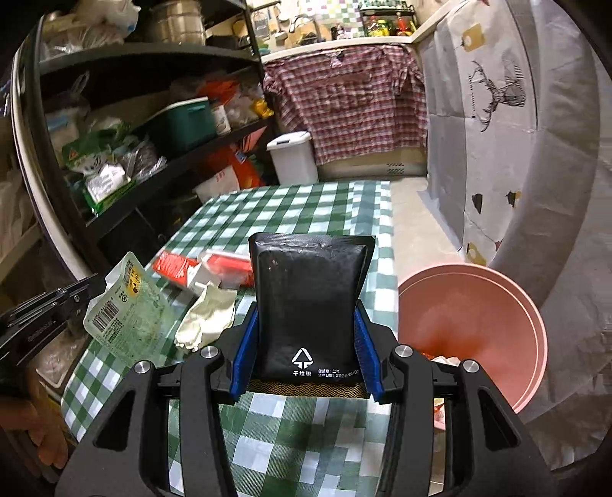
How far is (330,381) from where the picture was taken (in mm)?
99

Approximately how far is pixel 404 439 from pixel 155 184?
59.6 centimetres

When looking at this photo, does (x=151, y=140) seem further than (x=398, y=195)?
No

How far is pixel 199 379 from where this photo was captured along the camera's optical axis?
62 millimetres

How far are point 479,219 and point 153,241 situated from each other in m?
0.949

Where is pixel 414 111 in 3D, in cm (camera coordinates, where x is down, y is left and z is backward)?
(-70.9, -55.5, -95.2)

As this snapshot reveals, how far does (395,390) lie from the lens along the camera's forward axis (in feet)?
0.200

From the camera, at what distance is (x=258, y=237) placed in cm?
12.2

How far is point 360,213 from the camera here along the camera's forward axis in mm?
411

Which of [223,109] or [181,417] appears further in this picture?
[223,109]

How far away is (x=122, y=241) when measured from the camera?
49.1 cm

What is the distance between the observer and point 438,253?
727 mm

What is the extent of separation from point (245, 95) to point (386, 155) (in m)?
0.858

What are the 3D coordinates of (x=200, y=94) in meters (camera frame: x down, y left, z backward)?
(-0.613, 0.412, -0.702)

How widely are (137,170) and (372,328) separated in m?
0.625

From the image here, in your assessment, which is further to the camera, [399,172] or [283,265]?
[399,172]

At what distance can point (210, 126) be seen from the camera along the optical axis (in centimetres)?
69.5
